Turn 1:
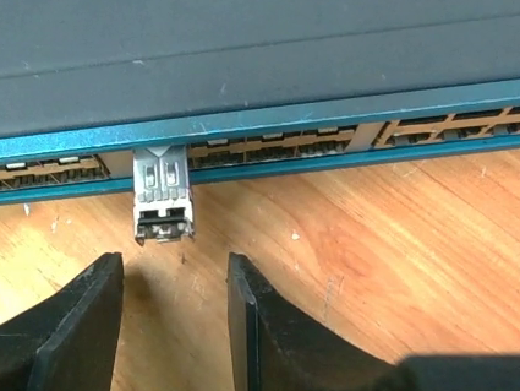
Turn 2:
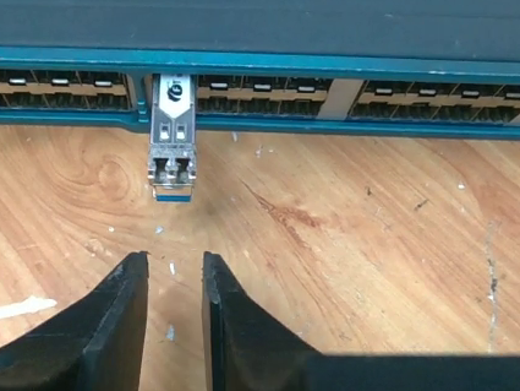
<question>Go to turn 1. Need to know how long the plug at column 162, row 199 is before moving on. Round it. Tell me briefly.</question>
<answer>That's around 2 cm.</answer>
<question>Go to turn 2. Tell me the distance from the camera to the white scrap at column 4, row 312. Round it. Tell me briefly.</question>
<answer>Roughly 17 cm.</answer>
